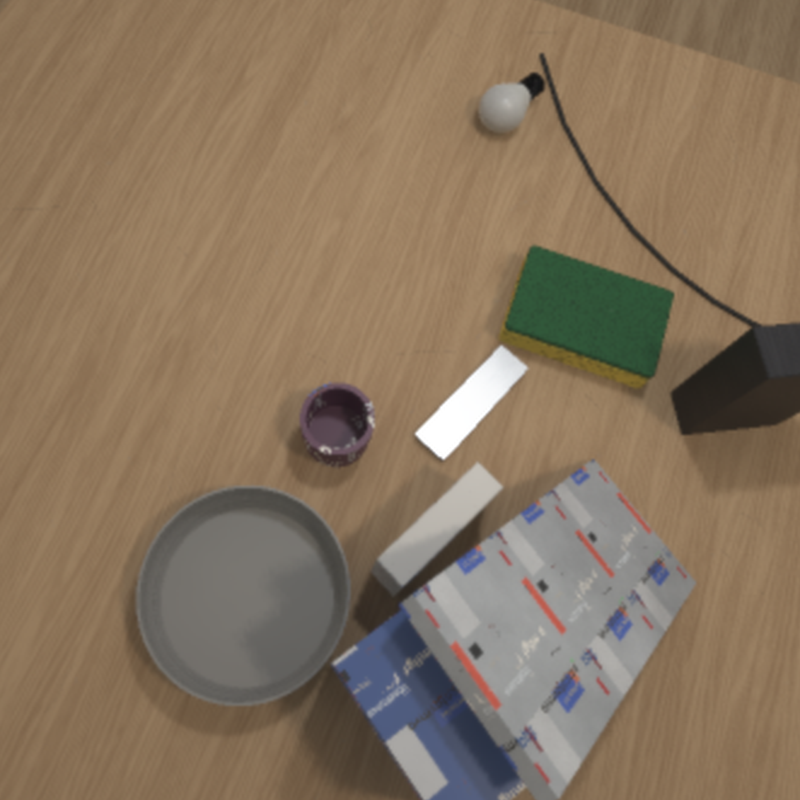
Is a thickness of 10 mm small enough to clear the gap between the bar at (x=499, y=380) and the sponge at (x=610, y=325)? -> No
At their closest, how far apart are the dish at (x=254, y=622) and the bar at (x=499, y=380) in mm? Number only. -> 83
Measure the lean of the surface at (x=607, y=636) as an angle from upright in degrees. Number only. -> 48
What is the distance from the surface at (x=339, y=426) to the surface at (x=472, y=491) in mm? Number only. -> 104
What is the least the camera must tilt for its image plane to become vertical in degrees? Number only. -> 71
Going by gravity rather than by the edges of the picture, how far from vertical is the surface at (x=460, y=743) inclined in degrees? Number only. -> 90
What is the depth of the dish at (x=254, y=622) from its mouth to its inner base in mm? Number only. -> 28
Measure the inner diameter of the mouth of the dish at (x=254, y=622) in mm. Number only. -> 116
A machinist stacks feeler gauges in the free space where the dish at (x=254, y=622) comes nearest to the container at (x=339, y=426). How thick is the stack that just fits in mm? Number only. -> 30
